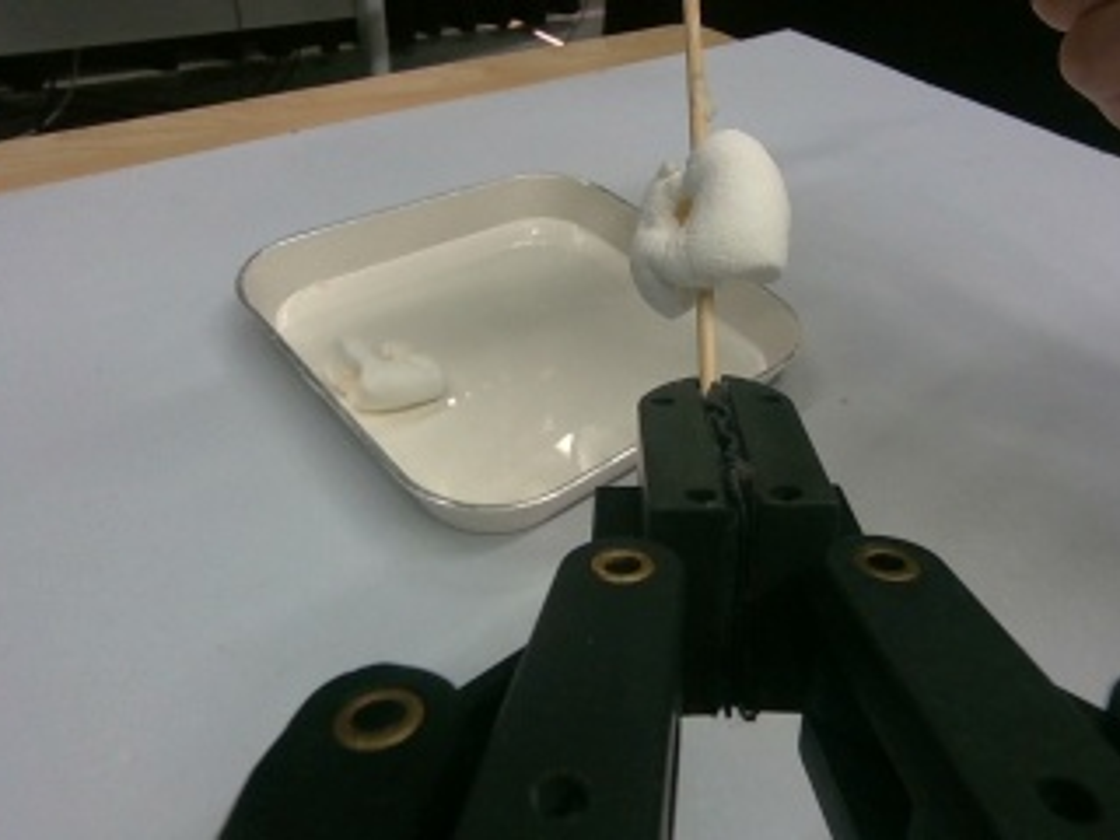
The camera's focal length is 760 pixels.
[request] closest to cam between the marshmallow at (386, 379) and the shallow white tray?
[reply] marshmallow
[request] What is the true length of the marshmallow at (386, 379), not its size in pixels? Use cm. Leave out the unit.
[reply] 3.1
